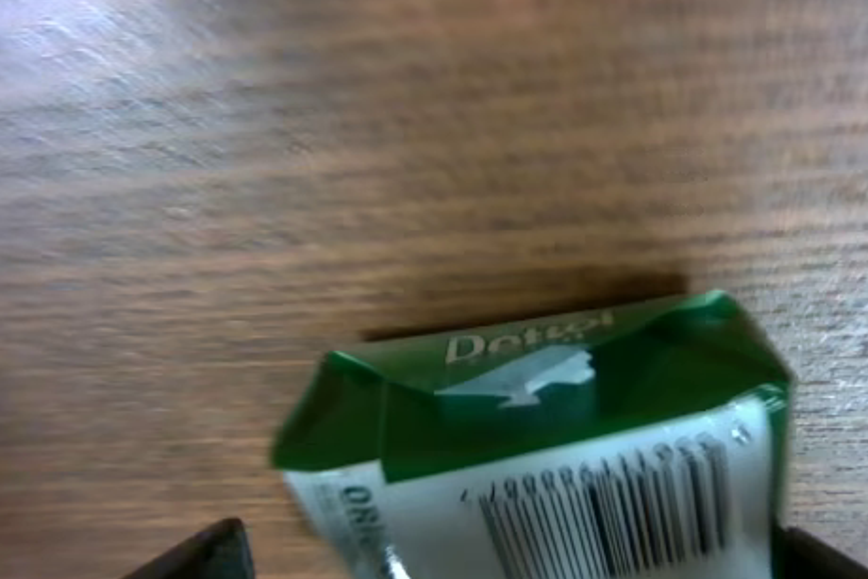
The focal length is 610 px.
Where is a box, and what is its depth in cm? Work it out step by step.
Pixel: (531, 463)
Endpoints: (287, 481), (780, 477)
Apparent size = √((780 − 287)² + (481 − 477)²) = 493 px
Actual size ≈ 5.2 cm
Distance from the camera = focal length × actual size ÷ apparent size = 610 × 5.2 ÷ 493 = 6.4 cm
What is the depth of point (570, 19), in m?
0.068
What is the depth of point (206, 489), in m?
0.104
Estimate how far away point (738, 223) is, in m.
0.079
